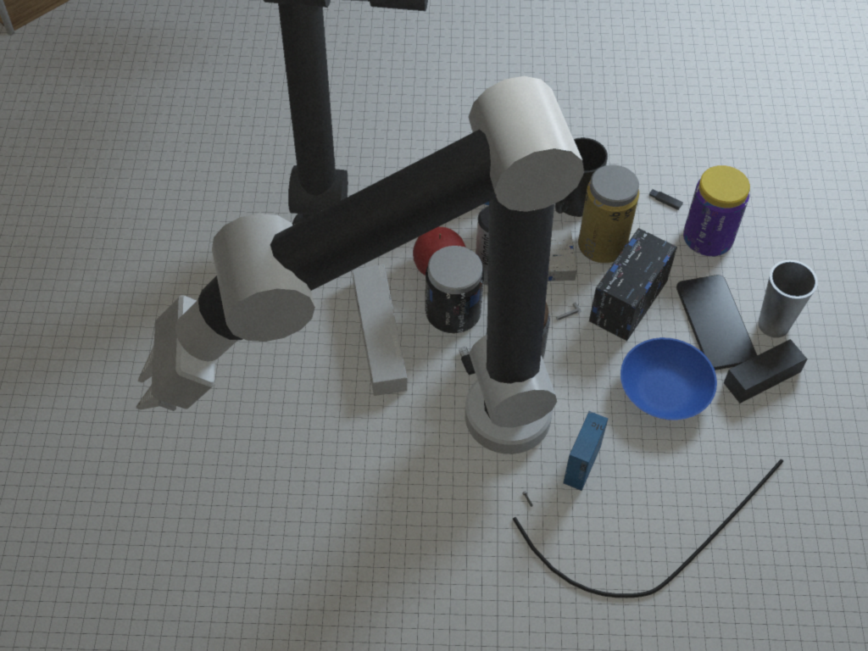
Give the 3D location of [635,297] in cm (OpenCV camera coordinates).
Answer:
(28.3, -3.9, 172.9)

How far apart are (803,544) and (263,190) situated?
0.965 meters

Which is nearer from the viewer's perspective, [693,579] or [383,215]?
[383,215]

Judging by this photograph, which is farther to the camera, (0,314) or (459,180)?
(0,314)

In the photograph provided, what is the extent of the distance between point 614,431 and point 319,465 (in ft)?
1.344

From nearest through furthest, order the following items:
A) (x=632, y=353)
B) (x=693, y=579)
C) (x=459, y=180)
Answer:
(x=459, y=180)
(x=693, y=579)
(x=632, y=353)

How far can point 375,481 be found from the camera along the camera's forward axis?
1662mm

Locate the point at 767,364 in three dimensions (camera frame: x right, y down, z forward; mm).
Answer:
(469, 55, 1728)

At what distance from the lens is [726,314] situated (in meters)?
1.811

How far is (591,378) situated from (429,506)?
30.7 cm

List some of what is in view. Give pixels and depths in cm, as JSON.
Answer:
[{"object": "jar", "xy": [716, 210], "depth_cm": 178.6}, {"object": "phone", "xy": [715, 321], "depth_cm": 180.3}]

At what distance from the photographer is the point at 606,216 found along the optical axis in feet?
5.812

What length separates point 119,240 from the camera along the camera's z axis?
6.183ft

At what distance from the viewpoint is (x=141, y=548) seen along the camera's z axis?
1604mm

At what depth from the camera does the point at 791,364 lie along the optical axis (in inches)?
68.08

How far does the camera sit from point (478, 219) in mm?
1747

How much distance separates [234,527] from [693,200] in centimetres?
81.5

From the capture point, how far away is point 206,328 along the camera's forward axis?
4.310 ft
